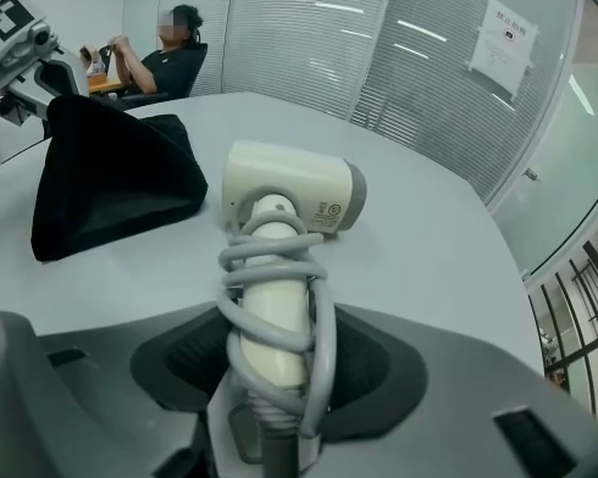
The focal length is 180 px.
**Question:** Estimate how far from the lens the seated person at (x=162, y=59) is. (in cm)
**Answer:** about 50.9 cm

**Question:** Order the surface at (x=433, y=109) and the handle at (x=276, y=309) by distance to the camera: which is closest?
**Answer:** the handle at (x=276, y=309)

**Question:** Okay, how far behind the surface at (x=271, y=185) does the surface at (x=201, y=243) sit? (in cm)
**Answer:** about 2.5 cm

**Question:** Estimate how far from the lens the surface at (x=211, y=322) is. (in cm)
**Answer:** about 7.5 cm

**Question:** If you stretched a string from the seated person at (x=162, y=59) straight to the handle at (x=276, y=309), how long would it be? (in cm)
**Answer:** about 119.1 cm

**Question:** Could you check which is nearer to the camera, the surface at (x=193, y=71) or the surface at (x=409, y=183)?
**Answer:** the surface at (x=409, y=183)

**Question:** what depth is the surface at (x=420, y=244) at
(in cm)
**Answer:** about 21.5 cm

